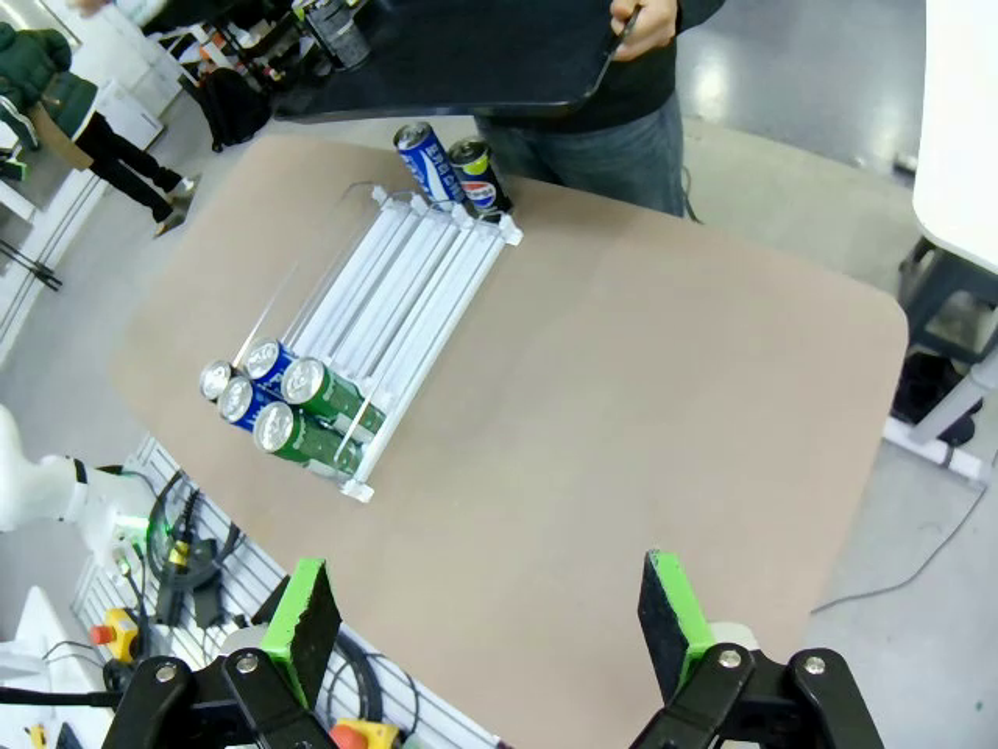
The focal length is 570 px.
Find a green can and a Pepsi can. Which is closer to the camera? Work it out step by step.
Green can: pixel (286, 433), depth ~ 52.7 cm
Pepsi can: pixel (470, 155), depth ~ 62.7 cm
Compare the depths: 52.7 < 62.7
Closer: green can
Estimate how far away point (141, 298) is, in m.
2.53
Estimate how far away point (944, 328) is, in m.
1.25
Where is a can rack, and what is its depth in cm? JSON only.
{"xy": [379, 319], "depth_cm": 71.4}
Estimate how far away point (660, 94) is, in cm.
66.5
